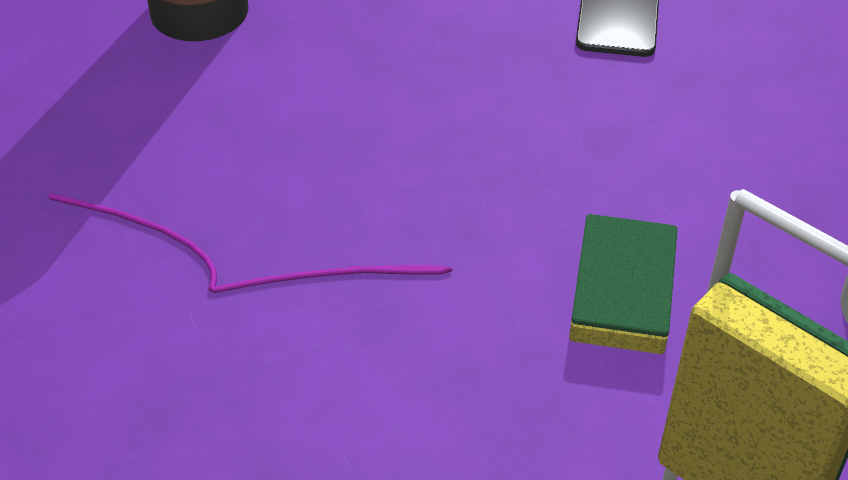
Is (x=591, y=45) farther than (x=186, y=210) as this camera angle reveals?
Yes

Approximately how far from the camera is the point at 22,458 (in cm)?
90.5

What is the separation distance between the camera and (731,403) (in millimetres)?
555

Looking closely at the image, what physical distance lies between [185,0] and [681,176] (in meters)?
0.443

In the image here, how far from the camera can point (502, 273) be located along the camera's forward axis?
3.331 ft

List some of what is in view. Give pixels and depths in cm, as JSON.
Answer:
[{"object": "sponge", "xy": [624, 284], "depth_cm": 97.3}]

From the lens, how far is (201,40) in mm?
1197

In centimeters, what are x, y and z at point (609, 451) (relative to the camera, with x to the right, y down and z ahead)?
(12.4, 14.1, 90.9)

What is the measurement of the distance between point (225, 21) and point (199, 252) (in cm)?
26.4

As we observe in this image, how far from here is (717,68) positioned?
117.4 cm

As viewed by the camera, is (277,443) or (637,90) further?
(637,90)

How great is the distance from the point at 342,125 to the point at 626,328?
1.030ft

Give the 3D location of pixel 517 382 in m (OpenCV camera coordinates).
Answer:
(0.065, 0.099, 0.947)

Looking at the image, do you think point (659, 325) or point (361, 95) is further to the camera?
point (361, 95)

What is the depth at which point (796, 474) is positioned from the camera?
55.2cm

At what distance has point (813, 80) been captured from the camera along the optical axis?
116.4 centimetres

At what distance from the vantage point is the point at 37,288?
1.005 meters

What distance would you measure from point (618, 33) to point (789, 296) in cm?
30.9
